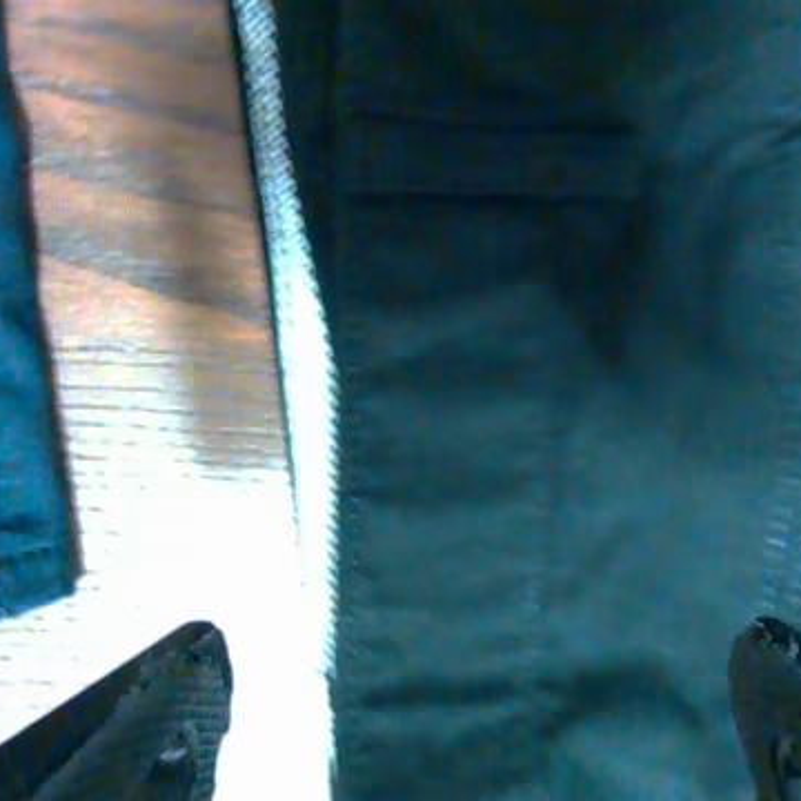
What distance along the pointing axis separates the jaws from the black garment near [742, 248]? About 3.4 inches along the axis.
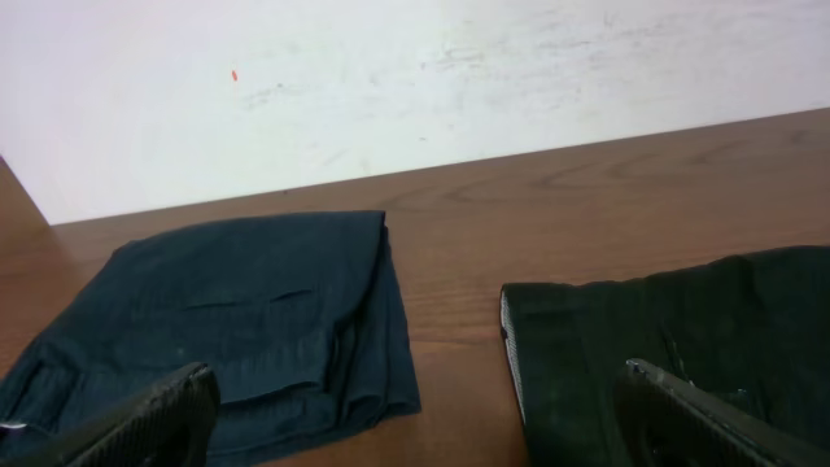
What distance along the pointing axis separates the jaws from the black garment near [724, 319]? About 6.3 inches along the axis.
